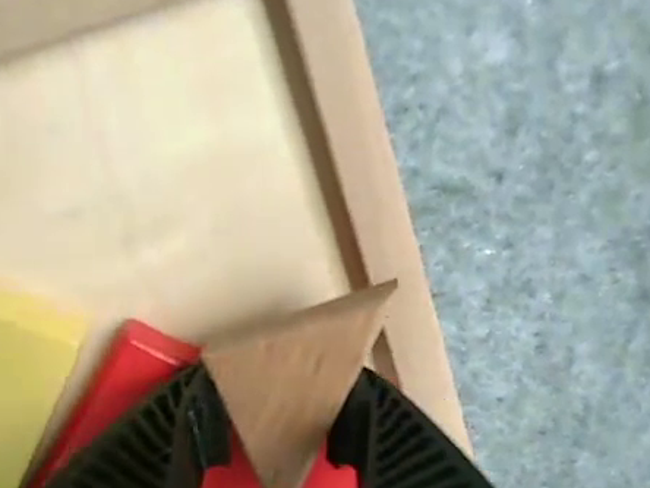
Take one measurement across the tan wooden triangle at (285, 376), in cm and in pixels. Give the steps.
Real size ≈ 2.2 cm
Opposite edges: (217, 342), (341, 404)
Size in pixels = sqrt((341 - 217)^2 + (404 - 342)^2) = 139 px
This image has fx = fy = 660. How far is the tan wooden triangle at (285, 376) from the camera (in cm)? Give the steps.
Distance from the camera = focal length * real size / size in pixels = 660 * 2.2 / 139 = 10.4 cm
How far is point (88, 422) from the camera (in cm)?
12.0
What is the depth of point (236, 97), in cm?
11.1
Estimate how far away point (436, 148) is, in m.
0.120
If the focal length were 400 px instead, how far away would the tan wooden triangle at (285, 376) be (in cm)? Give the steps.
Distance from the camera = focal length * real size / size in pixels = 400 * 2.2 / 139 = 6.3 cm
